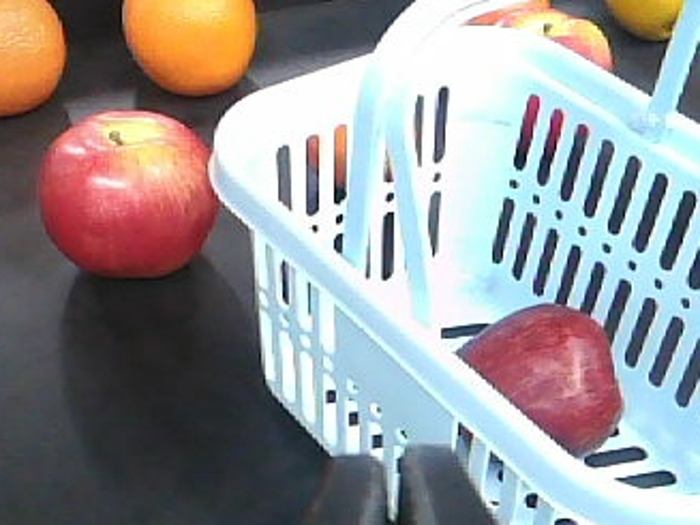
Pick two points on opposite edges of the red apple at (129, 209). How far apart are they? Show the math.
True size: about 9.2 cm
Endpoints: (129, 110), (129, 277)
Apparent size = 277 - 110 = 167 px
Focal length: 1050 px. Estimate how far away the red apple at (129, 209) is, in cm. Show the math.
Distance from the camera = focal length * true size / apparent size = 1050 * 9.2 / 167 = 57.8 cm
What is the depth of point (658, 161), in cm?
48.5
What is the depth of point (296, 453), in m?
0.507
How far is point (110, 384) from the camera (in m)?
0.532
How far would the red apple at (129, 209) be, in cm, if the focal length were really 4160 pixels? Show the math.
Distance from the camera = focal length * true size / apparent size = 4160 * 9.2 / 167 = 229.2 cm
